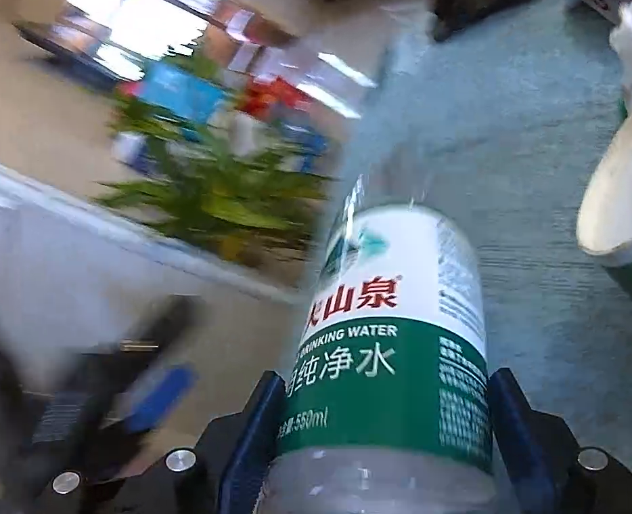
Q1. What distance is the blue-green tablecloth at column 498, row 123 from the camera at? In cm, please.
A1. ~21.6 centimeters

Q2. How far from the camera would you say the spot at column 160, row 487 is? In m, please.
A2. ~0.071 meters

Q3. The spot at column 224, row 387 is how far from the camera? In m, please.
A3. ~0.718 meters

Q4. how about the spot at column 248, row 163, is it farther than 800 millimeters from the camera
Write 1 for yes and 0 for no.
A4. 0

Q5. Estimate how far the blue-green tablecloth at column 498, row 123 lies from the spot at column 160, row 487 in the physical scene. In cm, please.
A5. ~23.5 centimeters

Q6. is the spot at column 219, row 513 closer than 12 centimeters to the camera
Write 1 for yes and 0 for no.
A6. 1

